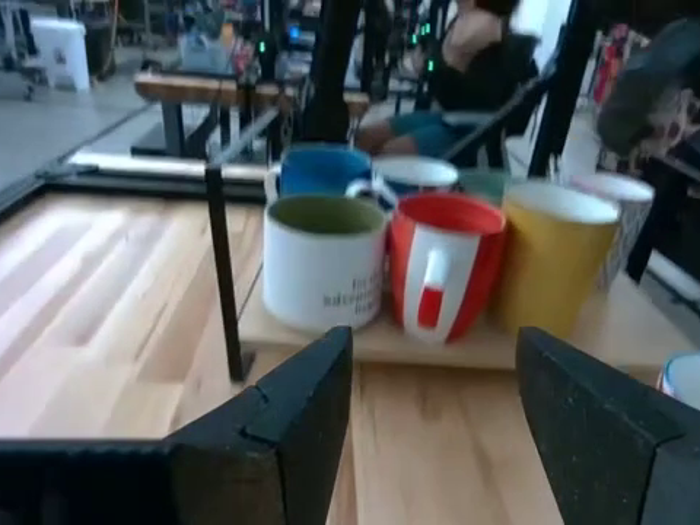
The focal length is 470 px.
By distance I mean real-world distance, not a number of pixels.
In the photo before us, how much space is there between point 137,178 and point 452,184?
1.749 ft

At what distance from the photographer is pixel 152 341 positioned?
437mm

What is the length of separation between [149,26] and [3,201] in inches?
243.01

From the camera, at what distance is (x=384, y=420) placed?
0.37 m

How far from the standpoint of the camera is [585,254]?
1.107 feet

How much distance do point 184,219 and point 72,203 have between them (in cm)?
15.9

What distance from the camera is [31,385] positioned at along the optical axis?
1.253 feet

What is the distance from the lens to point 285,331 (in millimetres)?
386

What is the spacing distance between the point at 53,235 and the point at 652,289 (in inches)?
108.11

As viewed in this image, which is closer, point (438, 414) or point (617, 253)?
point (438, 414)

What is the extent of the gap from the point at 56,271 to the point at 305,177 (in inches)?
11.60

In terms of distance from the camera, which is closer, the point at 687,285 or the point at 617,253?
the point at 617,253

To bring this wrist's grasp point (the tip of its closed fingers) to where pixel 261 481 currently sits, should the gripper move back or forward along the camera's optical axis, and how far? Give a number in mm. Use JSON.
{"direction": "back", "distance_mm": 56}

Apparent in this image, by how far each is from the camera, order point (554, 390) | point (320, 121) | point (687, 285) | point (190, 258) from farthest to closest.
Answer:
point (687, 285), point (320, 121), point (190, 258), point (554, 390)

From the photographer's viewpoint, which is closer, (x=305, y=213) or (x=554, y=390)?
(x=554, y=390)

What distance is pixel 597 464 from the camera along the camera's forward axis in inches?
2.71

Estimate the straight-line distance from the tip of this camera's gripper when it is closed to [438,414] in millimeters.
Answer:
291

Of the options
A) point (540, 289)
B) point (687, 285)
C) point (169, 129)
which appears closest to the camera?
point (540, 289)

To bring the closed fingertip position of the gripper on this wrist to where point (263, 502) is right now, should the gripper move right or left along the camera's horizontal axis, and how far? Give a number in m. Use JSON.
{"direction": "left", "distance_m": 0.031}

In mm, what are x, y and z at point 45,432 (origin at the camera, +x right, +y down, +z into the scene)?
(-208, 117, 345)

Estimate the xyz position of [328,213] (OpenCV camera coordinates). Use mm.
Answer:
(-17, -42, 414)

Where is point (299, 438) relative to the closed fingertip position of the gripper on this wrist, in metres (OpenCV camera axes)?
(-0.028, 0.004, -0.043)

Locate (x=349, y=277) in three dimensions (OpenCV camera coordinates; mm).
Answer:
(0, 12, 356)

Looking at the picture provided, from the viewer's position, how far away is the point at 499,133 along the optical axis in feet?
2.28

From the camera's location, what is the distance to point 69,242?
59.0 centimetres

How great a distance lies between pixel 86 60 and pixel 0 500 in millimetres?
6235

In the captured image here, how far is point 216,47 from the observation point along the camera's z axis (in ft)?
6.62
